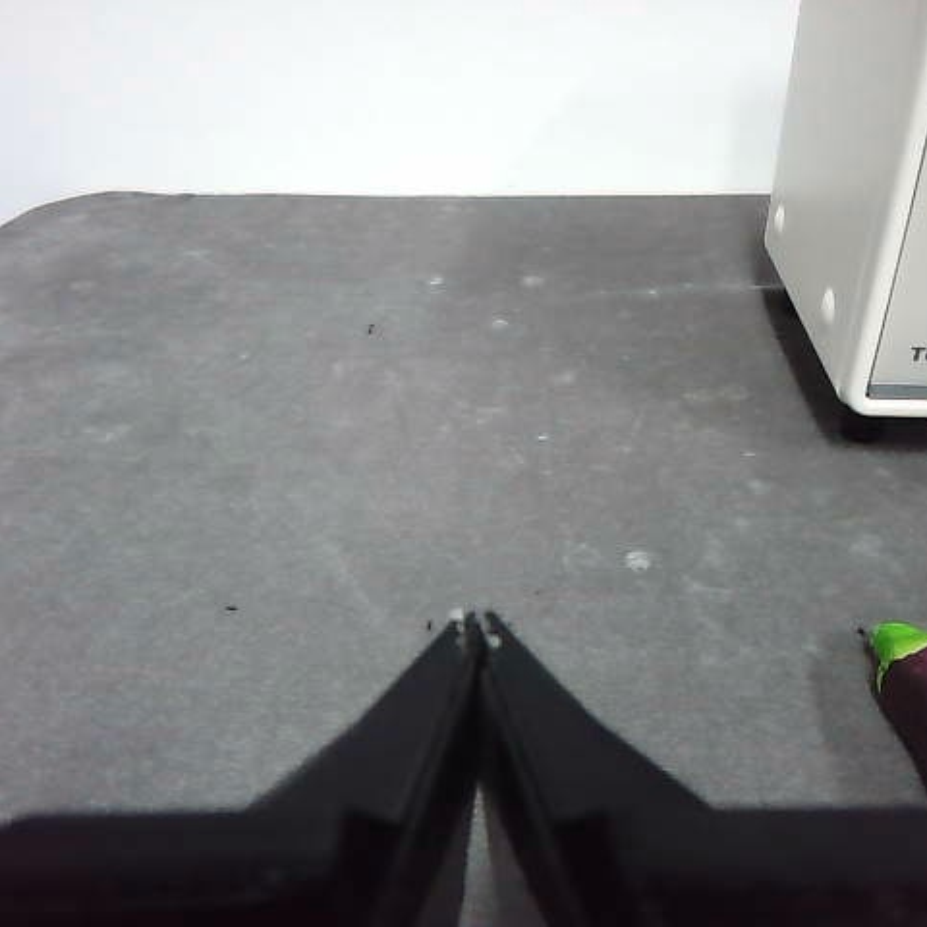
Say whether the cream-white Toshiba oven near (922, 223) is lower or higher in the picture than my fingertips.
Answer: higher
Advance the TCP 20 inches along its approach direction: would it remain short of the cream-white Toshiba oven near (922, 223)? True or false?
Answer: false
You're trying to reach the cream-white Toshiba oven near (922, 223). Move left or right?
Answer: right
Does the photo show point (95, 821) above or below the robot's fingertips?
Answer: below
